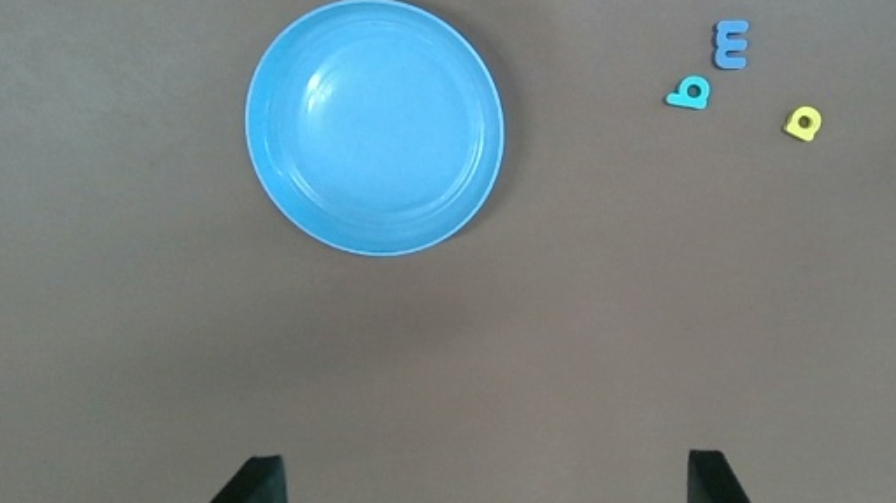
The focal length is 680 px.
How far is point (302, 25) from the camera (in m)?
0.500
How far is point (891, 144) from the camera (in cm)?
55.2
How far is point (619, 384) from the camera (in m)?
0.600
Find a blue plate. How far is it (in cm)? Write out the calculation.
Pixel: (374, 125)
Endpoints: (246, 127), (504, 127)
Apparent size = 504 - 246 = 258 px
Physical size ≈ 19.7 cm
Depth = focal length · physical size / apparent size = 680 · 19.7 / 258 = 51.9 cm
